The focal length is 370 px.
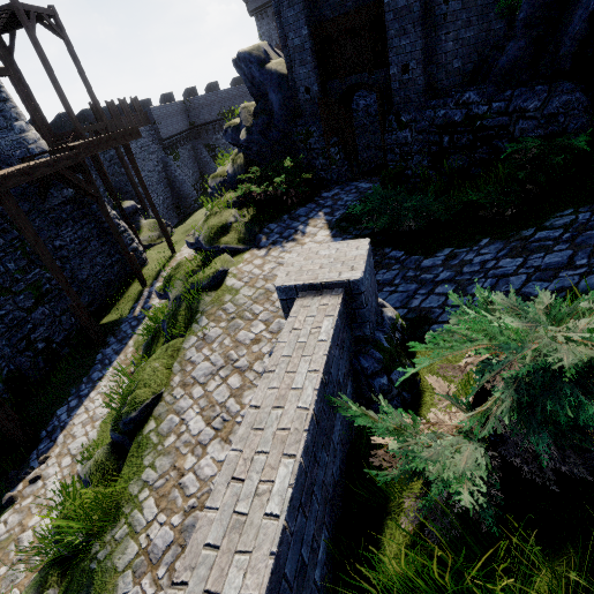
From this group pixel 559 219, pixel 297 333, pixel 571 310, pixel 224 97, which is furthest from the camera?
pixel 224 97

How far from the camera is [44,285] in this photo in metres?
13.6

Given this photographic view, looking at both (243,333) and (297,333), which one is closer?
(297,333)

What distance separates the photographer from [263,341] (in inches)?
300

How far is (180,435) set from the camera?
6523 mm

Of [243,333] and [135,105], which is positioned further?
[135,105]

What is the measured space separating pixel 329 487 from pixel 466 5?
428 inches

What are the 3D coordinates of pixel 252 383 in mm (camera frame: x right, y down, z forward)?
(-835, 1633, 6904)

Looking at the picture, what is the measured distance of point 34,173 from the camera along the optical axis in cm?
1159

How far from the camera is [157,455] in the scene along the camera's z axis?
251 inches

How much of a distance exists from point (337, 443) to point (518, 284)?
3.27 m

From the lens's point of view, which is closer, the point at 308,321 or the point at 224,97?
the point at 308,321

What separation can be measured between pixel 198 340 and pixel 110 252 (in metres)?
11.3

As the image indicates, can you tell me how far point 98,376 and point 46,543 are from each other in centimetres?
607

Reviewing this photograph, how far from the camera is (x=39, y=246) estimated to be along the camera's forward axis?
11360 millimetres

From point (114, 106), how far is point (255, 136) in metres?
20.3

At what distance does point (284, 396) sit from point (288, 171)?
10.9m

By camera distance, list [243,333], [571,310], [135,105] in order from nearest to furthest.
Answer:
[571,310] < [243,333] < [135,105]

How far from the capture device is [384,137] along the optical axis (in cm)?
1058

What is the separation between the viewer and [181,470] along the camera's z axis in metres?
6.03

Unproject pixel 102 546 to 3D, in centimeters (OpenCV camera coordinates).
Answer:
(-290, 372, 549)

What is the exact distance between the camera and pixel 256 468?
226 centimetres

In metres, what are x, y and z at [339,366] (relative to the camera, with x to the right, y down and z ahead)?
(0.40, 0.65, 3.42)
